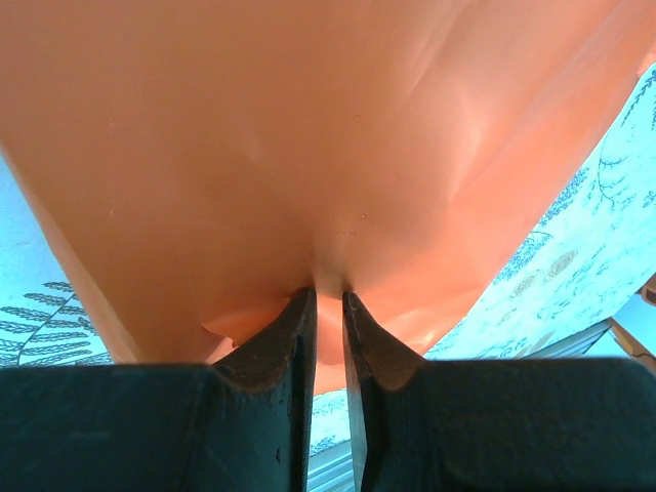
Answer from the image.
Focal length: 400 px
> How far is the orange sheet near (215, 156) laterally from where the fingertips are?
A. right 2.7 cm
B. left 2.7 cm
B.
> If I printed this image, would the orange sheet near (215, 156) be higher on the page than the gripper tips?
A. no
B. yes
B.
